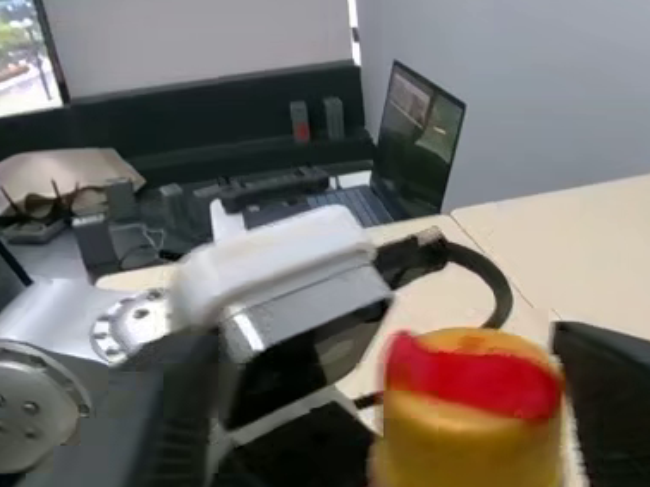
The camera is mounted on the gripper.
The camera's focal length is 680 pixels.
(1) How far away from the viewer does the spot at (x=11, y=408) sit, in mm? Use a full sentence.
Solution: In this image, the depth of the spot at (x=11, y=408) is roughly 245 mm.
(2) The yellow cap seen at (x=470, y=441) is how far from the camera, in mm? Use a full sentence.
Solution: The yellow cap seen at (x=470, y=441) has a depth from the camera of 89 mm.
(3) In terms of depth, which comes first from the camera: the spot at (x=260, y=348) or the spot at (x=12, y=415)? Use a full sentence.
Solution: Of the spot at (x=260, y=348) and the spot at (x=12, y=415), the one in front from the camera's view is the spot at (x=260, y=348).
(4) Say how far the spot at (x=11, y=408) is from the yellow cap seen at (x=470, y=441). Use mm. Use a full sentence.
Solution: Measured in 3D, the distance from the spot at (x=11, y=408) to the yellow cap seen at (x=470, y=441) is 209 mm.
